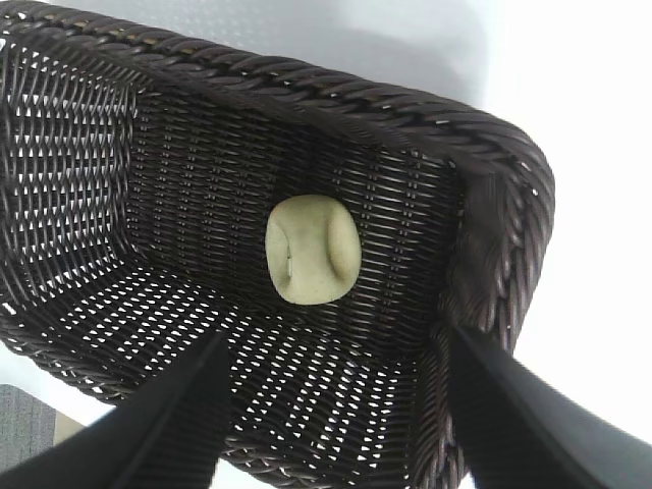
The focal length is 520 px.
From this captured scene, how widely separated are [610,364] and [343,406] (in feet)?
0.501

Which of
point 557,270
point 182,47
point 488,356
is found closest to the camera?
point 488,356

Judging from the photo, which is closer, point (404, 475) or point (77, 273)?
point (404, 475)

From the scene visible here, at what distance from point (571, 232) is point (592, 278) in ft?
0.093

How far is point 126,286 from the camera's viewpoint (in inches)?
13.89

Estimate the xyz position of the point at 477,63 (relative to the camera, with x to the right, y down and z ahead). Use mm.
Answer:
(83, -96, 297)

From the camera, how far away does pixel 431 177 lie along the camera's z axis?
0.989ft

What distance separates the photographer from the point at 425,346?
31.5cm

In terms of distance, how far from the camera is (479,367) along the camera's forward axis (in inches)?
3.92

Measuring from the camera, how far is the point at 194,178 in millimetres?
354

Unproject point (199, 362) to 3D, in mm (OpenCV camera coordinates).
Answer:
(-27, 27, 110)

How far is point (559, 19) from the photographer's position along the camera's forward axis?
0.281m

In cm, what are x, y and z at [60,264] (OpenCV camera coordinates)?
(-17.3, 2.0, 33.9)

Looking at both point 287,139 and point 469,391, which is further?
point 287,139

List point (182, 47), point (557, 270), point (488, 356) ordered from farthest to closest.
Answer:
1. point (557, 270)
2. point (182, 47)
3. point (488, 356)

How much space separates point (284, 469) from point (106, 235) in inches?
8.33

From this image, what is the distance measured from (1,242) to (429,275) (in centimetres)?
24.8

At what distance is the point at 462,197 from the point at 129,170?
229 mm

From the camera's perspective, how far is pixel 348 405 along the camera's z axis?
28.9cm

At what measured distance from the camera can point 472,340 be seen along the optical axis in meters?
0.109

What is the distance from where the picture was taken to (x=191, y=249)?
363mm

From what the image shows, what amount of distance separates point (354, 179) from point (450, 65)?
0.280 feet
